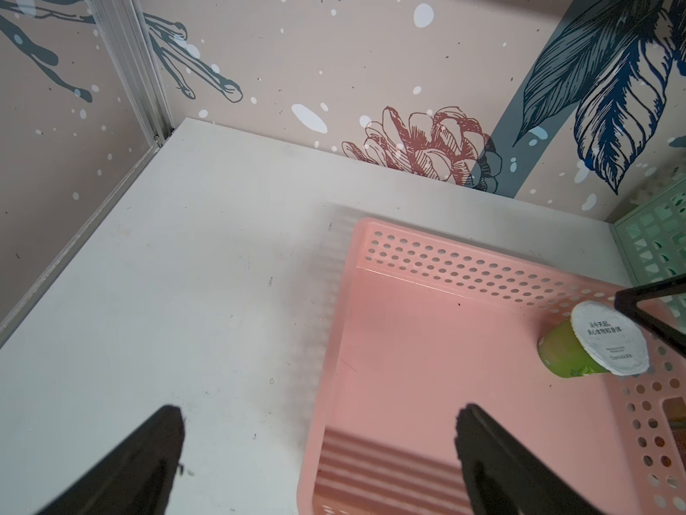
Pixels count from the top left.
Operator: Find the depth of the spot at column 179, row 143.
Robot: 18.0 inches
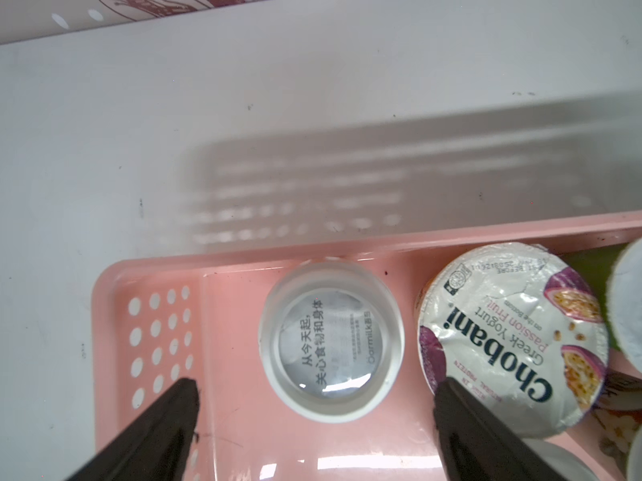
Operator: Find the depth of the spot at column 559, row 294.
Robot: 5.6 inches
